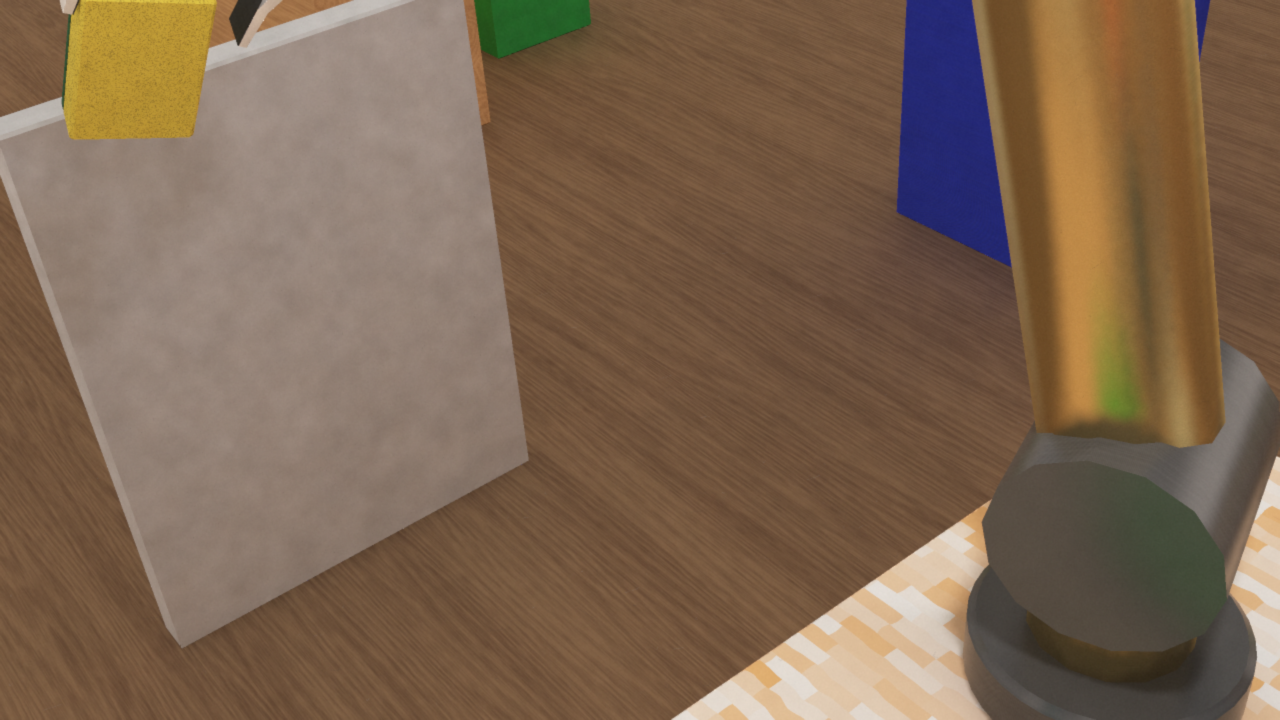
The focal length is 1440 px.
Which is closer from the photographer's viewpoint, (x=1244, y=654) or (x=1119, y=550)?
(x=1119, y=550)

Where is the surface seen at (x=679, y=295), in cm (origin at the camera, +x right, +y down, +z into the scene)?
(7.1, -11.6, 259.4)

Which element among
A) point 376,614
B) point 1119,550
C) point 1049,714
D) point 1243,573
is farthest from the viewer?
point 376,614

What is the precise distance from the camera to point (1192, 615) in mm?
580

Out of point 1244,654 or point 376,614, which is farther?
point 376,614

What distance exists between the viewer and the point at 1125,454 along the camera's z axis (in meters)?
0.566

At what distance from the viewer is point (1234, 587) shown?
2.412ft

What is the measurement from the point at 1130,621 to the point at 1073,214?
18.2cm

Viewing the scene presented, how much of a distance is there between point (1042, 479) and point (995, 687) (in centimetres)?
12.9

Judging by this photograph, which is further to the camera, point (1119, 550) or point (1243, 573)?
point (1243, 573)

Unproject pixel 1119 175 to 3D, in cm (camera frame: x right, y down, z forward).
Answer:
(17.2, -6.6, 51.5)

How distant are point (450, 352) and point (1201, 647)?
148.3cm

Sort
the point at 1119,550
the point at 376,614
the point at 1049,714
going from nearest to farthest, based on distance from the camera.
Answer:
the point at 1119,550 → the point at 1049,714 → the point at 376,614

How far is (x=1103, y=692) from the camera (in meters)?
0.642

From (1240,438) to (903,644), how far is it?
7.95 inches

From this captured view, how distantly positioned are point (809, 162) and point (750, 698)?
7.737 feet

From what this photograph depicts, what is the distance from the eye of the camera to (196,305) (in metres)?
1.745

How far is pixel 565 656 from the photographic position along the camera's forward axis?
75.17 inches

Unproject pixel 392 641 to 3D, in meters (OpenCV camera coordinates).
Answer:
(-0.336, 0.382, 1.951)

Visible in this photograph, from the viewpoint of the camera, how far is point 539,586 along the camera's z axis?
2.018 m

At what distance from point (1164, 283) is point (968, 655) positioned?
0.750 feet

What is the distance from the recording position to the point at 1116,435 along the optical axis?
1.877 ft

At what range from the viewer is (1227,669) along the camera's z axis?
0.648 metres
